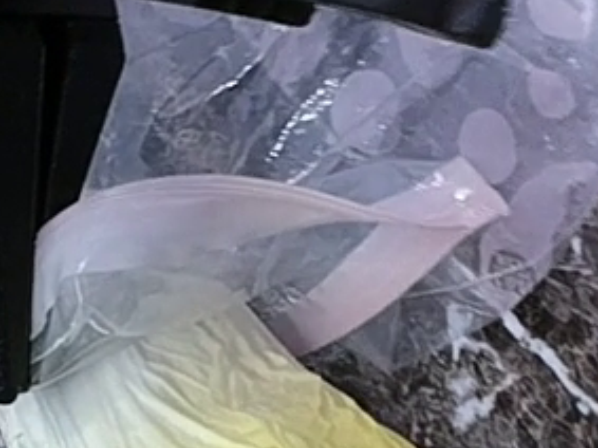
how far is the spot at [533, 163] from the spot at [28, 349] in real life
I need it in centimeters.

20.1 cm

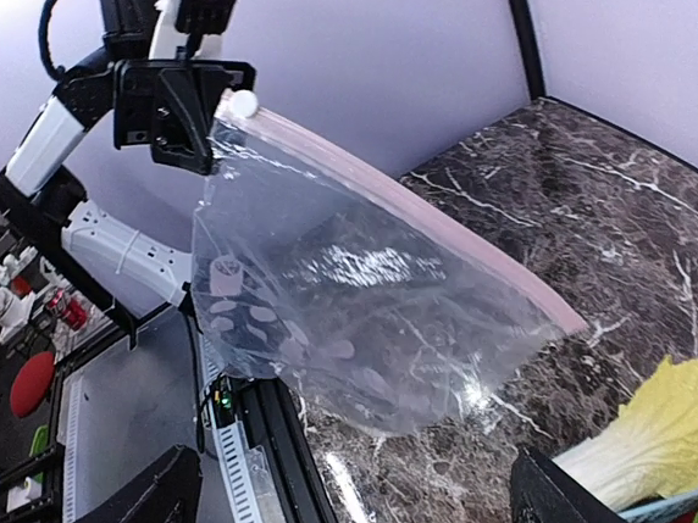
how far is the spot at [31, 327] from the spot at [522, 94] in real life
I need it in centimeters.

149.5 cm

